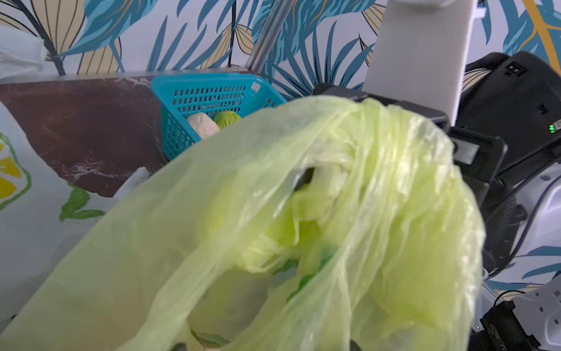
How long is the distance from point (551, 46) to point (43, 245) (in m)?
0.83

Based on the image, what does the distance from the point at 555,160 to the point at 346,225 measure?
0.20 meters

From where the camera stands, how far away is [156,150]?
460 mm

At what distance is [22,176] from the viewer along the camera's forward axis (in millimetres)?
213

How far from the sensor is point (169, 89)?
1.369 ft

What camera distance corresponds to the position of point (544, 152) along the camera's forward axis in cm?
19.2

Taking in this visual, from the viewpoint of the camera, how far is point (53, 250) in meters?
0.23

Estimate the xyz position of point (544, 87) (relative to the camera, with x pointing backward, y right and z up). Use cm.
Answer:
(-17.5, 14.7, 4.6)

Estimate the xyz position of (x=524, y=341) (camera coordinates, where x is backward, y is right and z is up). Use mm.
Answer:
(-410, 328, -211)

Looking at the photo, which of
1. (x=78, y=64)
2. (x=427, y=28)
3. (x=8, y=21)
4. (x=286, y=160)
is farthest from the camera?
(x=78, y=64)

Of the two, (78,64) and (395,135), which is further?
(78,64)

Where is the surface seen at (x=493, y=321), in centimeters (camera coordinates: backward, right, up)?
(-45.2, 31.7, -20.5)

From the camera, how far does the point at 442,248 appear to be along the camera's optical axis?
0.323 ft

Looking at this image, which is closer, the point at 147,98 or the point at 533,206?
the point at 533,206

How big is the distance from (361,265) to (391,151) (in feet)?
0.12

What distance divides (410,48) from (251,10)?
716mm

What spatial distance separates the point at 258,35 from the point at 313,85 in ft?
0.68

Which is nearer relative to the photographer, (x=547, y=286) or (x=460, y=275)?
(x=460, y=275)

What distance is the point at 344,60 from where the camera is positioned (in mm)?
786

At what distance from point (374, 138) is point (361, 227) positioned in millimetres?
27

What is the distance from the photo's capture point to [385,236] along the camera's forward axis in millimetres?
96

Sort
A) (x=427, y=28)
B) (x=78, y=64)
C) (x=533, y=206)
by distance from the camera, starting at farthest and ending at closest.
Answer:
(x=78, y=64) → (x=533, y=206) → (x=427, y=28)

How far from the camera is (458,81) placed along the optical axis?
141 mm
